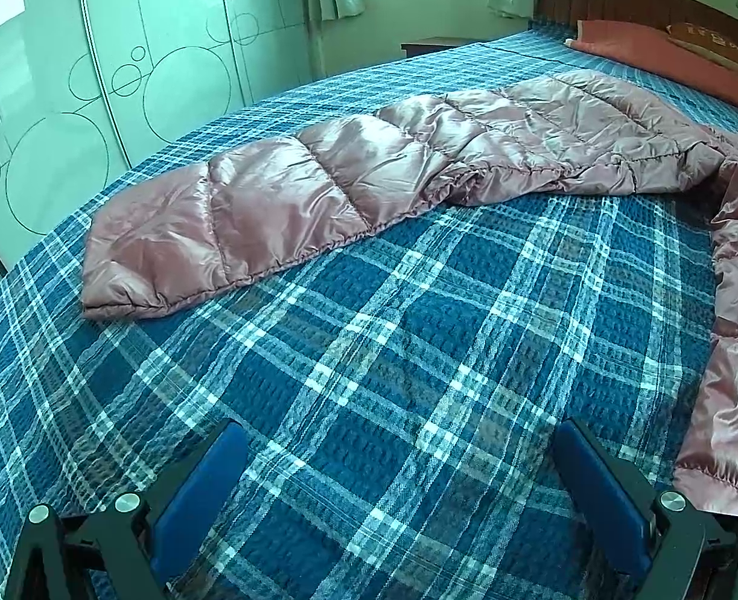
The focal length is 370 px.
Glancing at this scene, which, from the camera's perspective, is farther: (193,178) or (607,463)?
(193,178)

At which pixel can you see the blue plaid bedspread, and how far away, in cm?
(402, 323), 12.4 cm

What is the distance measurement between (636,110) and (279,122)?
0.295 metres

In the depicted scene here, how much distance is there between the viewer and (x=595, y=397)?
0.314ft

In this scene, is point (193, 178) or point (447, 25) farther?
point (447, 25)

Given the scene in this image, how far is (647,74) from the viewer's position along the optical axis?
64.4 cm

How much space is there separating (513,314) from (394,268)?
4.8 cm

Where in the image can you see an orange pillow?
(673, 51)

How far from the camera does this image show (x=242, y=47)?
5.054 ft

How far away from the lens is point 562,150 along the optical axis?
18.7 cm

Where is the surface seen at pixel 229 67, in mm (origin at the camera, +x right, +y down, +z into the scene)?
(-737, -1193, 1541)

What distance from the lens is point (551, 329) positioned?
115mm

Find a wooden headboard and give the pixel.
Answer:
(673, 9)

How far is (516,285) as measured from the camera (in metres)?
0.131

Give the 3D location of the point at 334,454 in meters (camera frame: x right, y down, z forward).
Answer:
(-0.010, 0.042, 0.095)

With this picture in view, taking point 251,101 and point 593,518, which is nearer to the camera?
point 593,518

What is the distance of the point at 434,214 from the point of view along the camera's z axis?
0.543 ft

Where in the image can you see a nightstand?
[438, 45]

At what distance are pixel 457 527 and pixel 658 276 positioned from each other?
0.442 feet

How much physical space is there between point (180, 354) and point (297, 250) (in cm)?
6.4

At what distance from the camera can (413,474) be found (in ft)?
0.293
